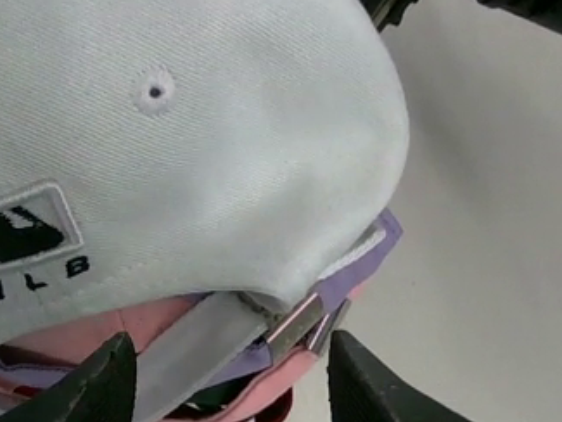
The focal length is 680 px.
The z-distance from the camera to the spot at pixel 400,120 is seven inches.
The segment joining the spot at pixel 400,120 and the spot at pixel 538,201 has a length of fifteen inches.
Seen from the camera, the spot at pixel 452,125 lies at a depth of twenty inches.
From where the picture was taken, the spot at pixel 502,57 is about twenty-one inches away.
